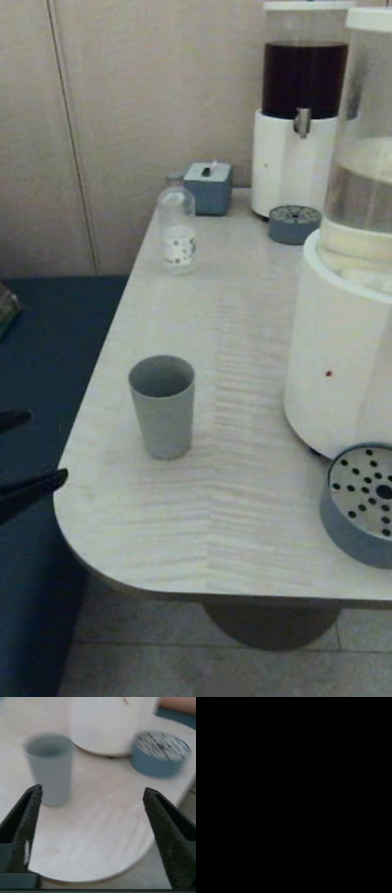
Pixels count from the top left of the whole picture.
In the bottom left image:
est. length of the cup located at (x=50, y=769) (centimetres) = 13.8
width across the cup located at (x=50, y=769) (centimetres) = 7.6
